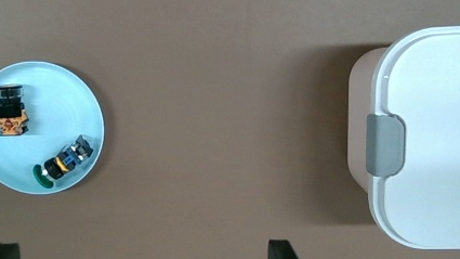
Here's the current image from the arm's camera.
would 0.5 m of forward travel leave the gripper short of the switch seen at (11,116)
(yes/no)
Answer: no
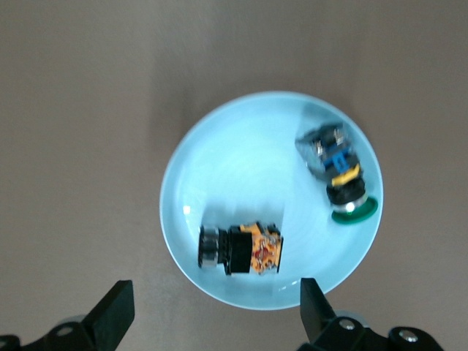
would 0.032 m of forward travel leave the gripper short of the dish seen at (234,175)
(yes/no)
Answer: yes
